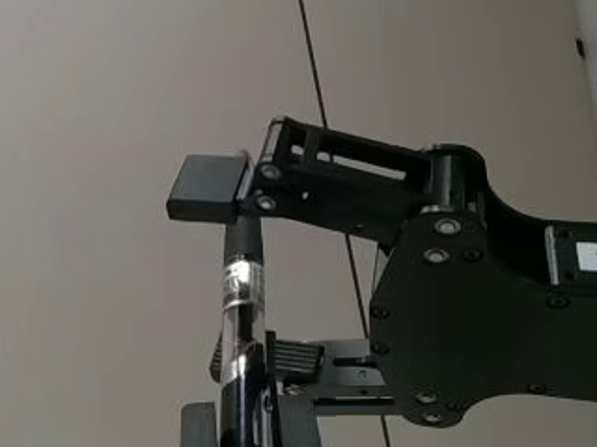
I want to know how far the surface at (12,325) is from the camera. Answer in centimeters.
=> 34.2
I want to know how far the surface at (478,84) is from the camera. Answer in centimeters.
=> 65.9
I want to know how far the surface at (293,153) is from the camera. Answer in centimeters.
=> 17.8
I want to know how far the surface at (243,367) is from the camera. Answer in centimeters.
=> 17.1
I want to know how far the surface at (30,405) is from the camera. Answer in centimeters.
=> 34.4
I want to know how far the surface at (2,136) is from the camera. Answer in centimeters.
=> 34.4
